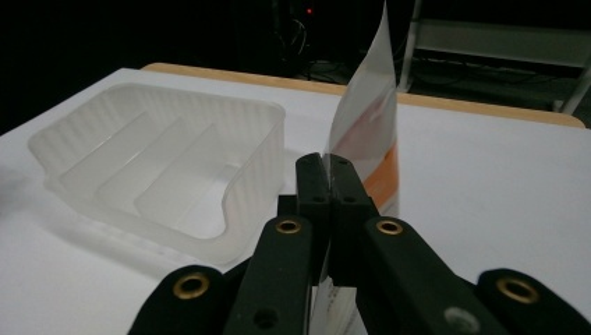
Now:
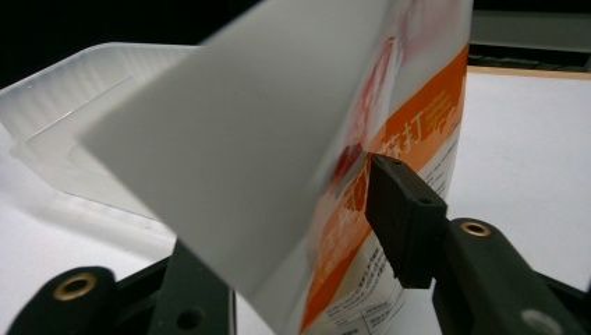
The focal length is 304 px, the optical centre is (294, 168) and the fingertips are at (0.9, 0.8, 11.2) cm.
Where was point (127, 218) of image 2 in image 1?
[143, 243]
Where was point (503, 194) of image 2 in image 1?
[460, 233]
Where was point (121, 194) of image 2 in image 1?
[140, 225]
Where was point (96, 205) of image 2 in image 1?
[116, 230]
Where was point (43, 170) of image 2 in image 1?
[72, 202]
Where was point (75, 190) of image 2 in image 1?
[98, 217]
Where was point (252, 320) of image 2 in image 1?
out of view
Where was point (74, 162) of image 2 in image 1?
[102, 200]
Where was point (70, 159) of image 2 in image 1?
[98, 197]
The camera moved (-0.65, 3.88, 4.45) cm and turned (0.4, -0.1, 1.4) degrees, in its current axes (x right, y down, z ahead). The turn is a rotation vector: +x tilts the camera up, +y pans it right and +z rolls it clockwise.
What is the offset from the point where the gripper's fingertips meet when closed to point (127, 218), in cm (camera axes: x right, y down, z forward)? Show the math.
Match in image 1: (143, 243)
Lens distortion: small
With the camera's turn undone = (143, 243) rotated by (-0.4, 0.1, -1.4) degrees = (145, 249)
Parallax in y = 249 − 218 = 31 px
Pixels from centre = 249 − 168 = 81 px
Depth = (focal length × move down − pixels from centre × move ahead) / parallax = (304 × 3.88 − 81 × 4.45) / 31 = (1179.52 − 360.45) / 31 = 819.07 / 31 = 26.4 cm
Right of the camera = (x − centre x) × depth / focal length = (127 − 294) × 26.4 / 304 = -14.5 cm
Down from the camera = (y − centre y) × depth / focal length = (218 − 168) × 26.4 / 304 = 4.3 cm
From the fingertips = (right, down, depth) − fingertips = (-14.5, 4.3, 26.4) − (0.9, 0.8, 11.2) = (-15.4, 3.5, 15.2) cm
Would the fingertips close on that exact spot? no
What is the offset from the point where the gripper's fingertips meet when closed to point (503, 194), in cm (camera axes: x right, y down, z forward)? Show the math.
Match in image 1: (460, 233)
Lens distortion: small
With the camera's turn undone = (460, 233) rotated by (-0.4, 0.1, -1.4) degrees = (463, 231)
Parallax in x = 463 − 503 = -40 px
Pixels from centre = 463 − 294 = 169 px
Depth = (focal length × move right − pixels from centre × move ahead) / parallax = (304 × (-0.65) − 169 × 4.45) / (-40) = (-197.6 − 752.05) / (-40) = -949.65 / (-40) = 23.7 cm
Right of the camera ≈ 16.5 cm
Down from the camera ≈ 2.1 cm
From the fingertips = (right, down, depth) − fingertips = (16.5, 2.1, 23.7) − (0.9, 0.8, 11.2) = (15.6, 1.3, 12.5) cm
Would the fingertips close on that exact spot? no
